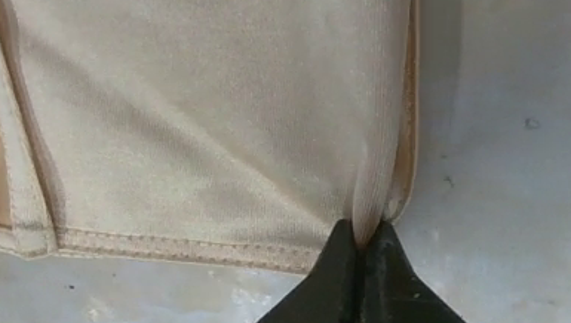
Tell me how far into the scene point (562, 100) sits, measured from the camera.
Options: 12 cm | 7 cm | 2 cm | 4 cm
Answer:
12 cm
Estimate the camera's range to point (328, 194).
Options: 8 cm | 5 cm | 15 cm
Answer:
15 cm
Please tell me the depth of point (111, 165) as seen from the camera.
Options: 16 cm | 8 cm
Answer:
16 cm
